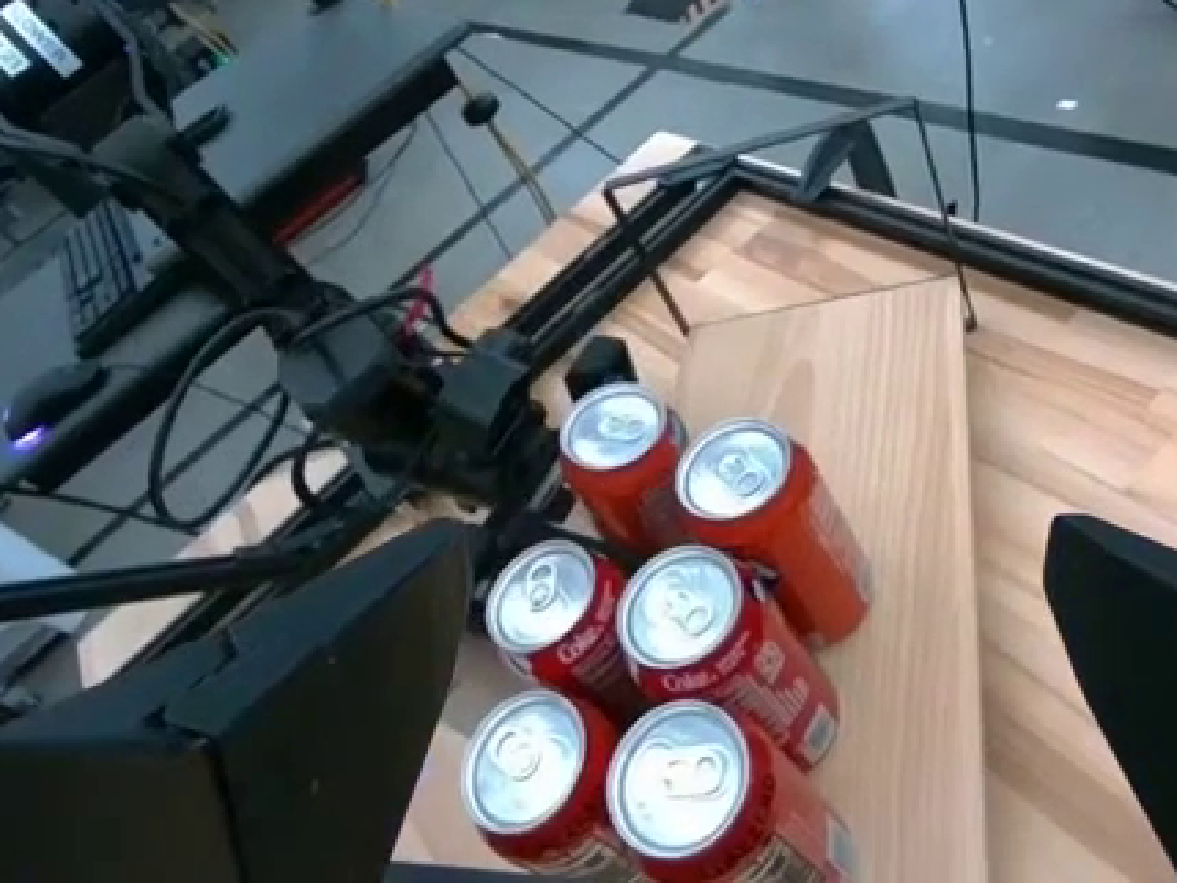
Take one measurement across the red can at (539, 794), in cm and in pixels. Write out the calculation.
True size ≈ 5.4 cm
Endpoints: (467, 809), (604, 782)
Size in the image = sqrt((604 - 467)^2 + (809 - 782)^2) = 140 px
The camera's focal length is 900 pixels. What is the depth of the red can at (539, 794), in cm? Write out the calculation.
Distance = focal length * true size / size in the image = 900 * 5.4 / 140 = 34.7 cm
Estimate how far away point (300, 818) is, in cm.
6.9
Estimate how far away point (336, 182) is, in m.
1.03
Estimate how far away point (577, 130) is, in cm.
290.3
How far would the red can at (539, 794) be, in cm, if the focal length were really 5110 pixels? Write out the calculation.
Distance = focal length * true size / size in the image = 5110 * 5.4 / 140 = 197.1 cm
